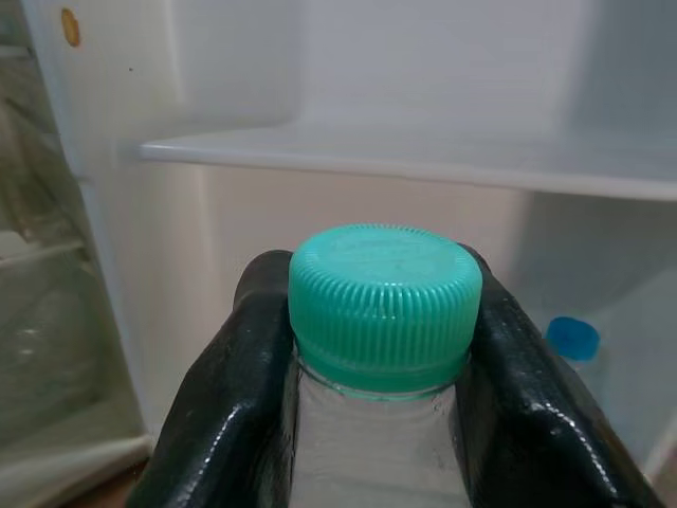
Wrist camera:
Going by the image alone, is the teal ribbed cap @ (384, 296) on the right or the left of the blue cap @ (572, 338)?
Answer:
left
The gripper's maximum opening is 6.1 centimeters. Is the teal ribbed cap @ (384, 296) too wide to go between the fingers?
Answer:
no
If a person carried the teal ribbed cap @ (384, 296) to the blue cap @ (572, 338), would they be moving it farther from the camera or closer to the camera?
Answer:
farther
